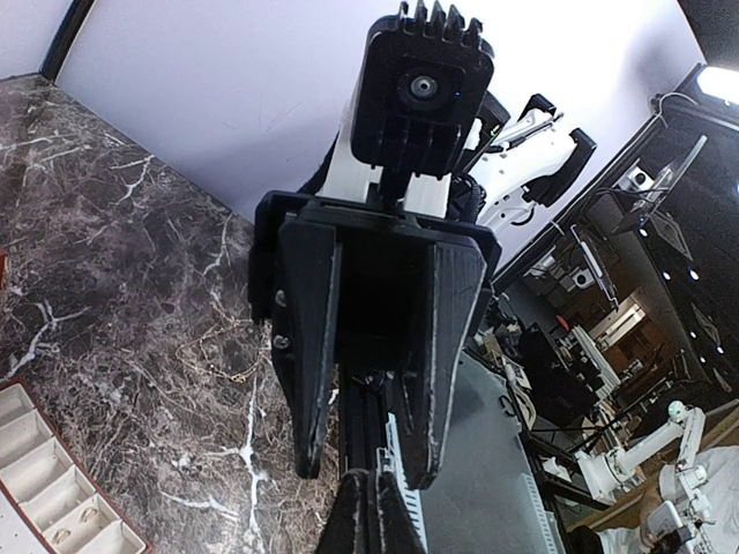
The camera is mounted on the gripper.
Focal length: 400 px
[request] is the surface at (477,406) behind the surface at (198,87) depth-wise
[reply] yes
[request] Does the camera see the surface at (641,328) at a greater distance than the surface at (84,429)?
[reply] yes
[request] Tell me which of the surface at (517,99) and the surface at (473,256) is more distant from the lens. Tell me briefly.
[reply] The surface at (517,99), by depth.
[request] How far off is the surface at (198,87) from the surface at (477,406)? (Unit: cm) Tell me briefly.
[reply] 81.5 cm or so.
[request] The surface at (517,99) to the surface at (499,47), how far? (Unit: cm) Tell me briefly.
[reply] 10.3 cm or so.
